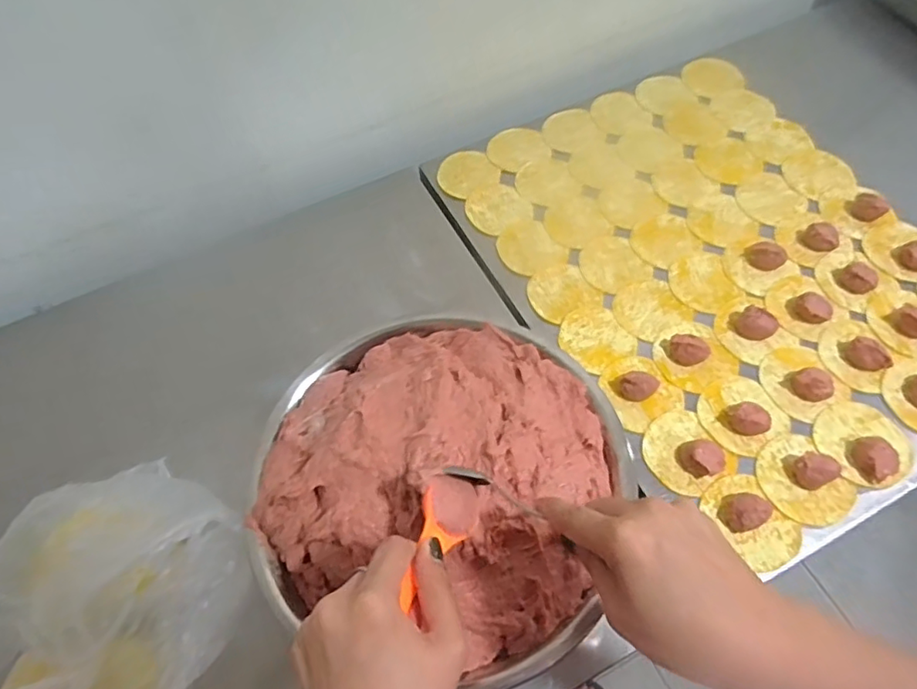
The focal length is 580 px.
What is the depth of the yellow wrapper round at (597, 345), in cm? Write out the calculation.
Endpoints: (570, 312), (615, 362)
Actual size ≈ 7.3 cm
Apparent size = √((615 − 570)² + (362 − 312)²) = 67 px
Distance = focal length × actual size / apparent size = 580 × 7.3 / 67 = 63.2 cm
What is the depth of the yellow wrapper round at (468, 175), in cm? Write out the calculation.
Endpoints: (439, 187), (490, 161)
Actual size ≈ 7.4 cm
Apparent size = √((490 − 439)² + (187 − 161)²) = 57 px
Distance = focal length × actual size / apparent size = 580 × 7.4 / 57 = 75.3 cm
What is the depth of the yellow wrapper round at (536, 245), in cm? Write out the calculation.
Endpoints: (507, 226), (549, 268)
Actual size ≈ 7.1 cm
Apparent size = √((549 − 507)² + (268 − 226)²) = 59 px
Distance = focal length × actual size / apparent size = 580 × 7.1 / 59 = 69.8 cm
